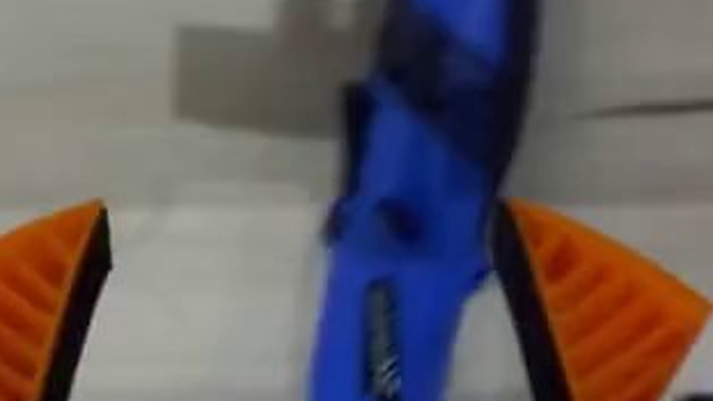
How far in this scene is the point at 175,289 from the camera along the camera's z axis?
0.327 m

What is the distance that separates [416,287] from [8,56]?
166mm

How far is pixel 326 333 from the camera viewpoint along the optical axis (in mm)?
292

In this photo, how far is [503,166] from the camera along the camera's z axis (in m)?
0.261

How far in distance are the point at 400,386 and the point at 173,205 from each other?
4.20 inches

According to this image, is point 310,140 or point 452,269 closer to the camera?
point 452,269

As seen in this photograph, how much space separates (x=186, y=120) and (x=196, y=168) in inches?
0.74

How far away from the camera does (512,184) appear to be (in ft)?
0.977

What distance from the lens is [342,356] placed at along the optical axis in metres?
0.288

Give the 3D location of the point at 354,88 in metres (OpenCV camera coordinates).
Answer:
(-0.001, -0.036, 0.267)

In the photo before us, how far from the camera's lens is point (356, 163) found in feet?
0.879

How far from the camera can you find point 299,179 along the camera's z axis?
0.302m

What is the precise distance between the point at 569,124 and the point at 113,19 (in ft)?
0.522

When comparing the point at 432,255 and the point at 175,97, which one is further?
the point at 175,97

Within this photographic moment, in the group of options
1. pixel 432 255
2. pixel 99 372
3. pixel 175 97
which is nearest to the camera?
pixel 432 255

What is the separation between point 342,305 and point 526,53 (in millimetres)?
101

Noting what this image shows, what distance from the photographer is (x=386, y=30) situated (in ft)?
0.831

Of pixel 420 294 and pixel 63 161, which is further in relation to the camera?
pixel 63 161

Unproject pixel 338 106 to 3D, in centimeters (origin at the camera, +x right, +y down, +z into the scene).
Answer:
(-0.7, -3.3, 29.0)

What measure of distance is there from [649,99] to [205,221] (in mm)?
160

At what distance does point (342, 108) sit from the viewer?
287mm

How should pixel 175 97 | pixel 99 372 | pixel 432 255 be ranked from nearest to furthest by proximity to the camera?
1. pixel 432 255
2. pixel 175 97
3. pixel 99 372

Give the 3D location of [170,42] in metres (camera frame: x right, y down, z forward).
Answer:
(-0.064, -0.055, 0.285)
